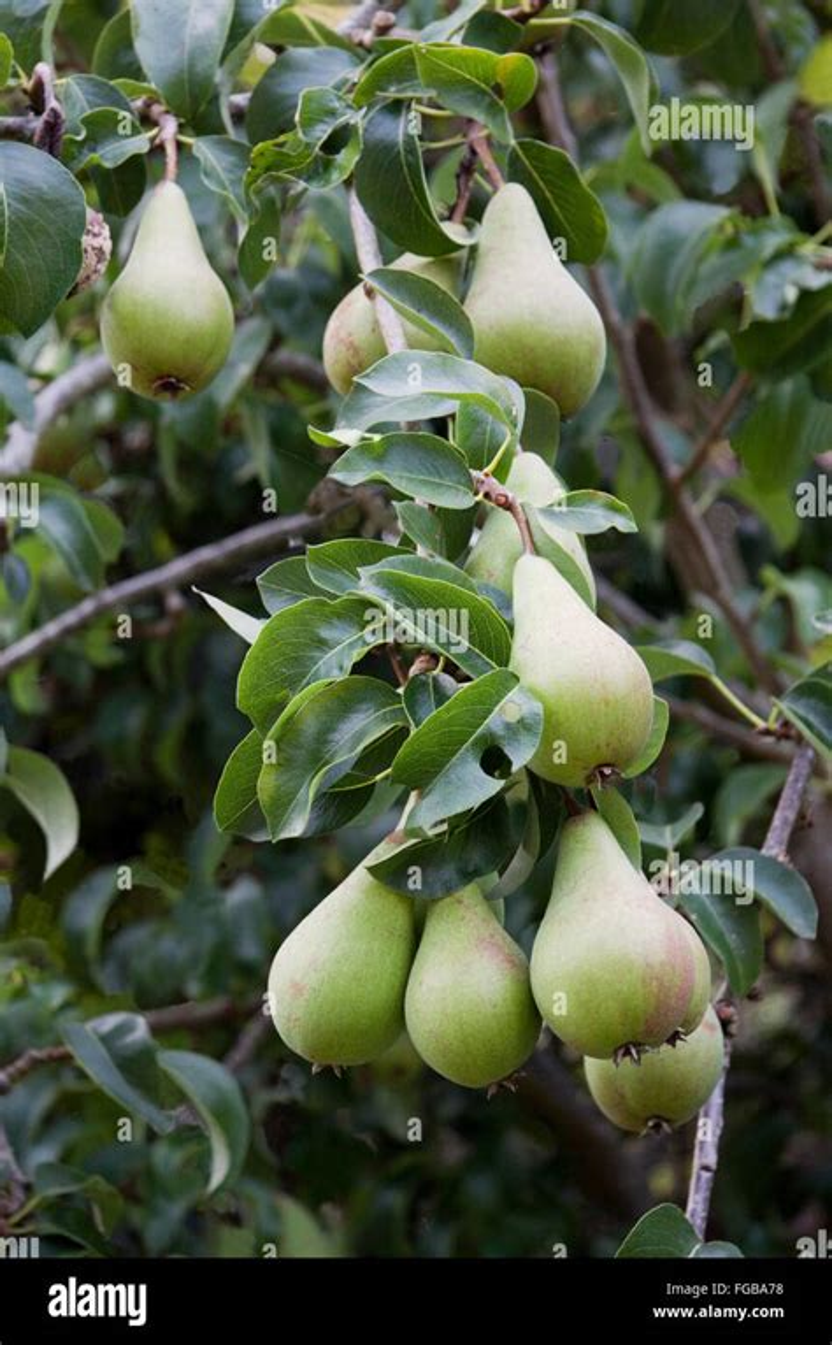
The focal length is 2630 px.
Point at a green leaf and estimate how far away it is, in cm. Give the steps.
Pixel: (437, 387)
Edge pixels: (357, 380), (522, 394)
Size in pixels = sqrt((522 - 357)^2 + (394 - 380)^2) = 166 px
True size: about 6.7 cm
Depth = focal length * true size / size in pixels = 2630 * 6.7 / 166 = 106.2 cm
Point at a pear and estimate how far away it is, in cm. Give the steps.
Pixel: (613, 952)
Edge pixels: (574, 817), (641, 1049)
Size in pixels = sqrt((641 - 574)^2 + (1049 - 817)^2) = 241 px
True size: about 9.0 cm
Depth = focal length * true size / size in pixels = 2630 * 9.0 / 241 = 98.2 cm
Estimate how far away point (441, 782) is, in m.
0.969
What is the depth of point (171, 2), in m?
1.245
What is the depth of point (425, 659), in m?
1.020
